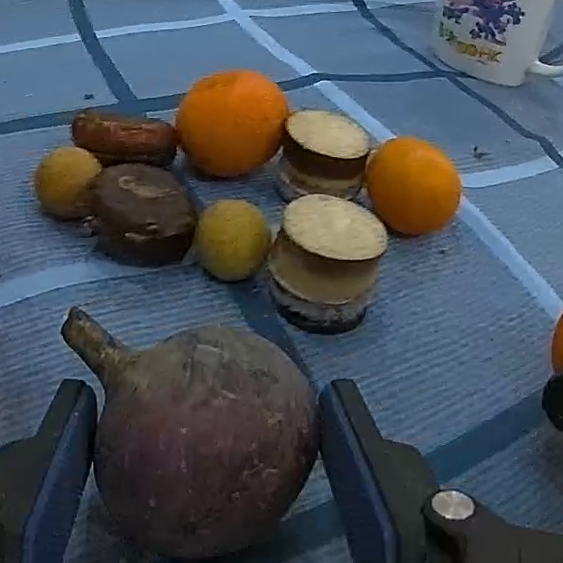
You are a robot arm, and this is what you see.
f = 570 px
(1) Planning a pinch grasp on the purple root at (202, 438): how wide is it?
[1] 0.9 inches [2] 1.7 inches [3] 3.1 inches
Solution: 2
